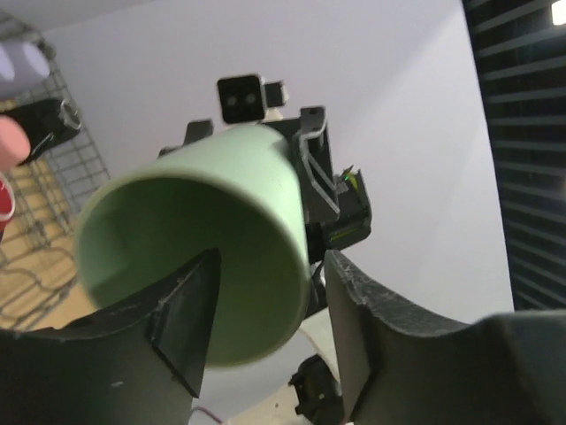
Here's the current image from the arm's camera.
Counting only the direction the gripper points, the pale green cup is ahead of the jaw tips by 65 mm.
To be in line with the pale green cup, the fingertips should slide 26 mm left.
